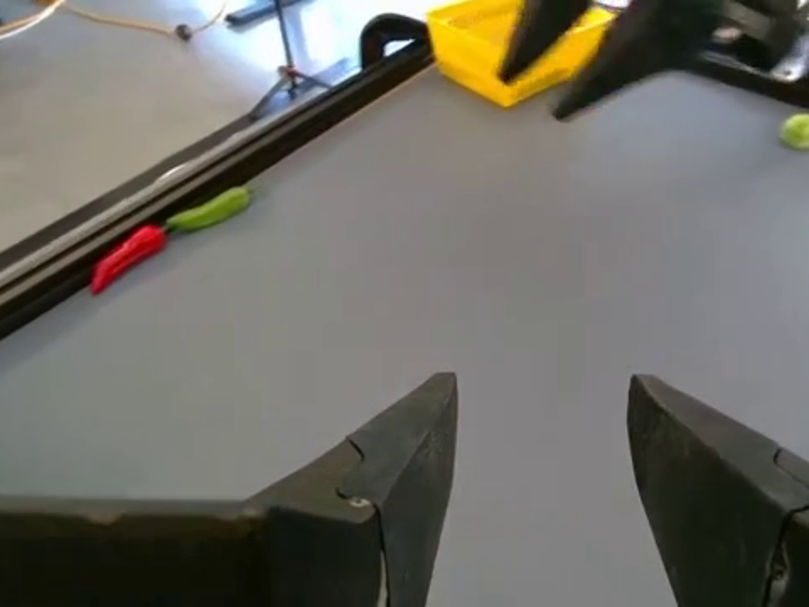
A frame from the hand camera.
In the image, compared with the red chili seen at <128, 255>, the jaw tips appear lower.
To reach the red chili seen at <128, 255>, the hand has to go left.
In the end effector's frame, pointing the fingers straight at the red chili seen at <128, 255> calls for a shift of 0.226 m left and 0.027 m down.
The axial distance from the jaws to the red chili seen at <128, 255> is 0.224 m.
